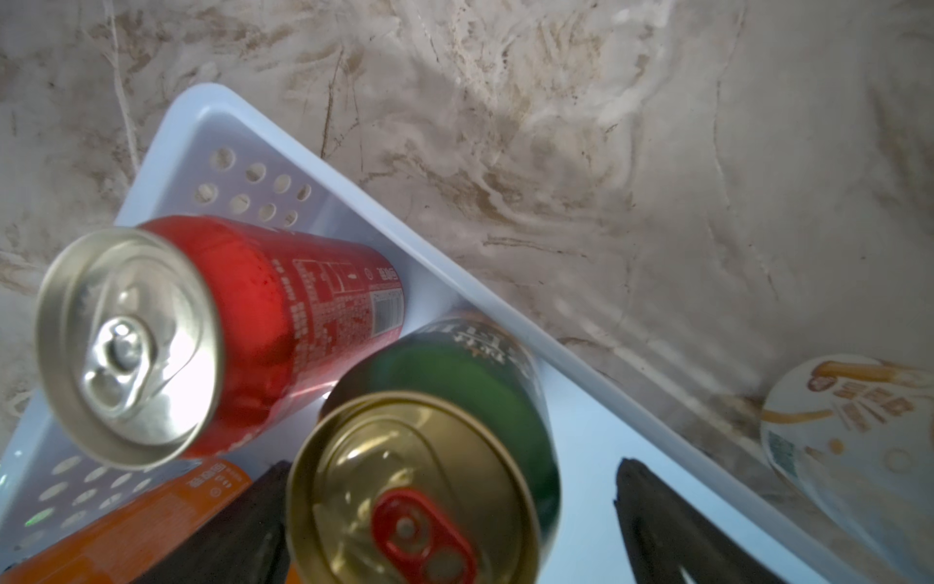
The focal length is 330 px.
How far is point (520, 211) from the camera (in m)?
0.174
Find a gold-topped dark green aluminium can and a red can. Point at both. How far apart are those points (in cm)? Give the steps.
Gold-topped dark green aluminium can: at (423, 497), depth ≈ 6.6 cm
Red can: at (206, 321), depth ≈ 7.6 cm
Offset across the image ≈ 6.0 cm
Depth offset = 7.6 − 6.6 = 1.0 cm
Distance = √(offset across the image² + depth offset²) = √(6.0² + 1.0²) = 6.1 cm
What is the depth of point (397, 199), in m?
0.186
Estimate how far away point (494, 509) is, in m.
0.065
